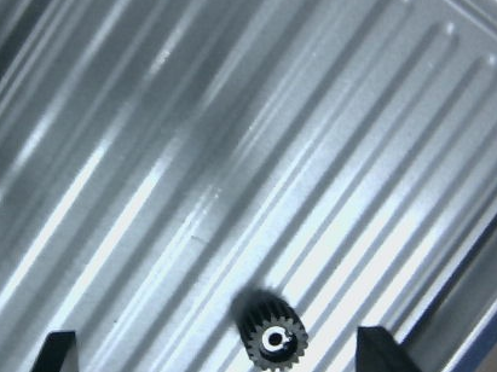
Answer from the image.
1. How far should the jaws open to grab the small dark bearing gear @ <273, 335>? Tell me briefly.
The true width of the small dark bearing gear @ <273, 335> is 0.8 inches.
